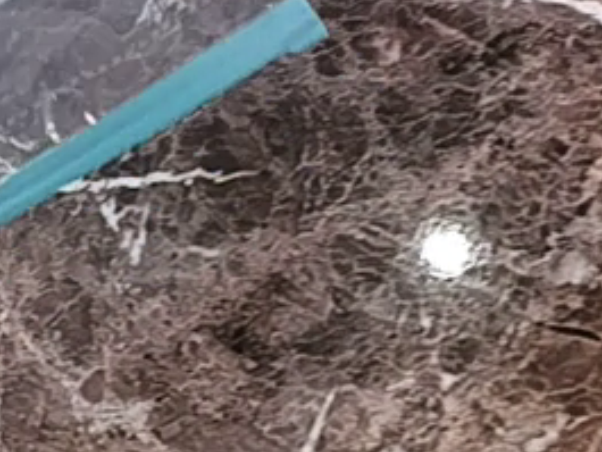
The real-world distance between the surface at (525, 239) and the surface at (382, 303) is approximately 54 millimetres.
The extra depth of the surface at (337, 278) over the surface at (600, 171) is 48 millimetres.
Seen from the camera, the surface at (382, 303) lies at a depth of 262 millimetres.
Relative to the camera, the surface at (398, 153) is deeper than the surface at (530, 450) by 56 millimetres.
From where the picture was taken, the surface at (42, 439) is about 345 millimetres away.
The estimated depth of the surface at (525, 239) from the camera is 238 millimetres.
